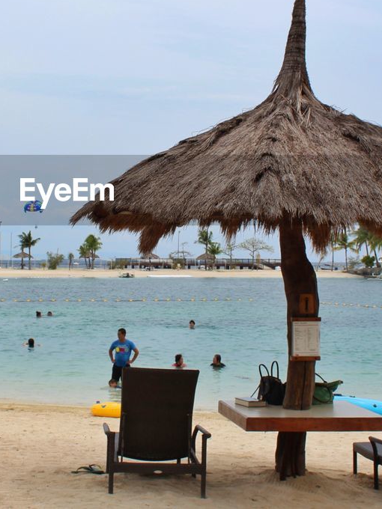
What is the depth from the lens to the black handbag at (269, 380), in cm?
514.8
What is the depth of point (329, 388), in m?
5.160
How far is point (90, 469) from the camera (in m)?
5.539
